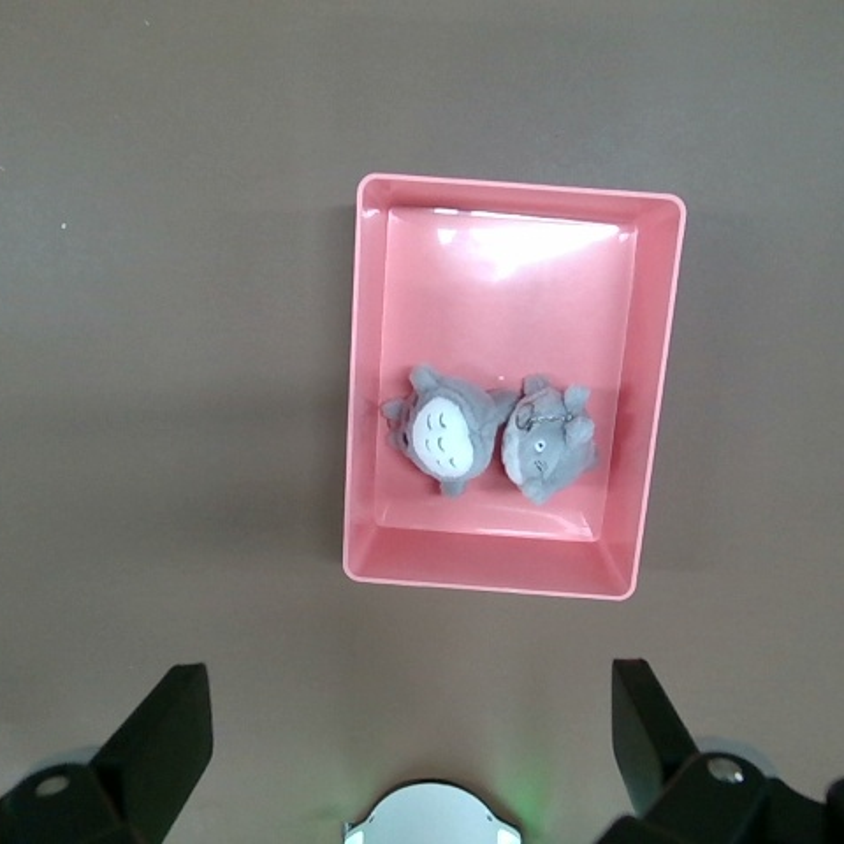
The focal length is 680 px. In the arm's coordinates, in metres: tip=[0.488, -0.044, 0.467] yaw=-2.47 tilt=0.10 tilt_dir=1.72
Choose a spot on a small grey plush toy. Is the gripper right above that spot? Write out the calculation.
Small grey plush toy: pixel (445, 426)
Spot straight below the gripper: (462, 397)
Error right in the picture ≈ -0.014 m
Error up in the picture ≈ -0.024 m
Picture right, in the arm's axes = (cos(yaw), sin(yaw)) = (cos(-2.47), sin(-2.47)) = (-0.783, -0.622)
Picture up, in the arm's axes = (-sin(yaw), cos(yaw)) = (0.622, -0.783)
Move = error right * picture right + error up * picture up = -0.014 * (-0.783, -0.622) + (-0.024) * (0.622, -0.783) = (-0.004, 0.028) m
Target = tip + move = (0.488, -0.044) + (-0.004, 0.028) = (0.484, -0.016) m
Distance to move = sqrt((-0.004)^2 + 0.028^2) = 0.028 m
Lined up (within 0.02 m)? 0.028 >= 0.02, so no
